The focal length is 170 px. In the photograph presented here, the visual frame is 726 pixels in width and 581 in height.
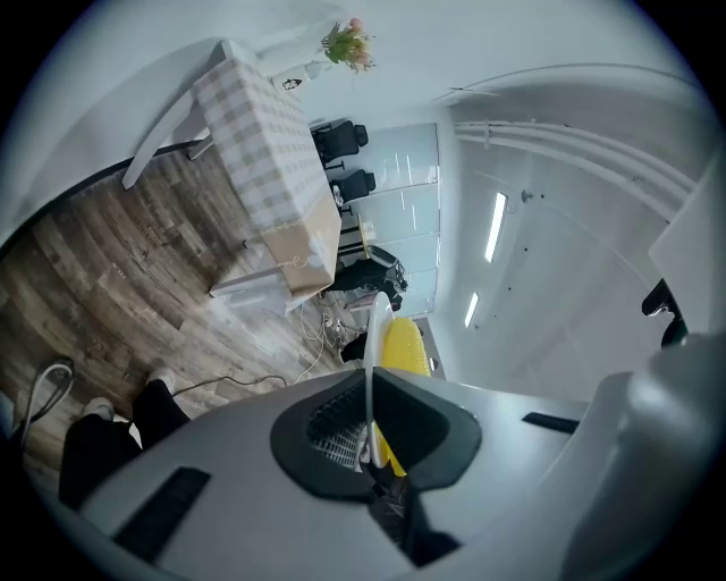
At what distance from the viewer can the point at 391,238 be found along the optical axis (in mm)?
3696

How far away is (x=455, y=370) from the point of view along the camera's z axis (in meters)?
4.31

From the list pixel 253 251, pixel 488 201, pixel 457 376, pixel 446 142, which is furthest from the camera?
pixel 457 376

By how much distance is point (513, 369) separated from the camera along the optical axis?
3.30 metres

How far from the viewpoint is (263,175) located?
405 mm

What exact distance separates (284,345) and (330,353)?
1075mm

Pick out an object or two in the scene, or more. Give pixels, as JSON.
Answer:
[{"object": "corn", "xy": [405, 344]}]

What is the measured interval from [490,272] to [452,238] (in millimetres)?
1217

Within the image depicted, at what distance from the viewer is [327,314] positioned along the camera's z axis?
255.4 cm

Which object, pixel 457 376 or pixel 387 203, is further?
pixel 457 376

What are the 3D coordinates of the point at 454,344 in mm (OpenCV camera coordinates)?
(2687, 1725, 4730)

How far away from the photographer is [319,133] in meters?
1.91

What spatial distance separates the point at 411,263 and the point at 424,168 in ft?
7.21

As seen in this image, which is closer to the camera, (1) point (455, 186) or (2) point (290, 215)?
(2) point (290, 215)

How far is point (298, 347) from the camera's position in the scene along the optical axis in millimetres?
1620

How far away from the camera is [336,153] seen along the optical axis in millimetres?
2203

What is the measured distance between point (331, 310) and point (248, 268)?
1746 millimetres

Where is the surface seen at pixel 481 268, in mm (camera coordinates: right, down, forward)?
(2830, -471, 3720)
